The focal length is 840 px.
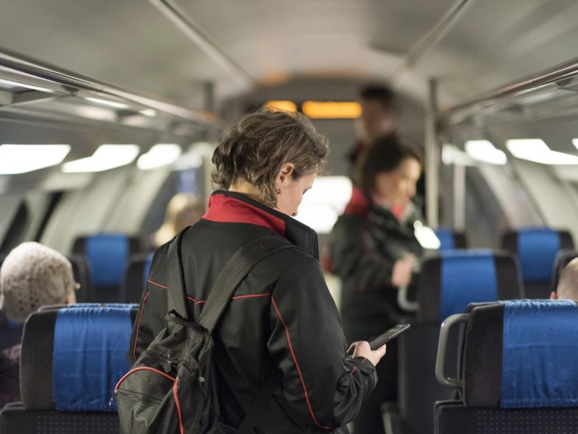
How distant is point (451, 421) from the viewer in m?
2.94

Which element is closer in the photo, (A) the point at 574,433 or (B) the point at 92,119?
(A) the point at 574,433

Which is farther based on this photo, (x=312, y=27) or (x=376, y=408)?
(x=312, y=27)

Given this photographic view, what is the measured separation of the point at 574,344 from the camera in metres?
2.84

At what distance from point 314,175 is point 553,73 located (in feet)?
6.41

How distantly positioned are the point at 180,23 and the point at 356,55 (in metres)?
4.44

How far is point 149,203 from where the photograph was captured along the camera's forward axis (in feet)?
30.6

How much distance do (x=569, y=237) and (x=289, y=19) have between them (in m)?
2.88

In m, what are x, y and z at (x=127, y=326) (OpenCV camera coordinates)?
(-0.57, 0.38, 2.94)

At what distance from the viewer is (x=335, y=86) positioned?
12257 mm

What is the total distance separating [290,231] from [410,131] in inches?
398

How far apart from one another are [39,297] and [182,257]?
56.2 inches

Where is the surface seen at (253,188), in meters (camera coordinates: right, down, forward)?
(-0.10, -0.08, 2.31)

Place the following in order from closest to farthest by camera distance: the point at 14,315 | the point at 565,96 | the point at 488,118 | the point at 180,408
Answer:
1. the point at 180,408
2. the point at 14,315
3. the point at 565,96
4. the point at 488,118

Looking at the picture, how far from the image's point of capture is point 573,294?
3360 mm

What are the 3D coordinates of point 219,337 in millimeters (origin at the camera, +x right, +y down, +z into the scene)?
(-184, 321, 2241)

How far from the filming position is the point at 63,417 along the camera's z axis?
2.95 m

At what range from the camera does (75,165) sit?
6.12 m

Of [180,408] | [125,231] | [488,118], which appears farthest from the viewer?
[125,231]

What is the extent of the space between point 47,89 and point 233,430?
6.59 ft

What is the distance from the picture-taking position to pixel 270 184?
2279 mm

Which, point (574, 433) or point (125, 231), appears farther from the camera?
point (125, 231)

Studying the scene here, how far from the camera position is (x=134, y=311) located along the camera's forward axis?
2.96 metres
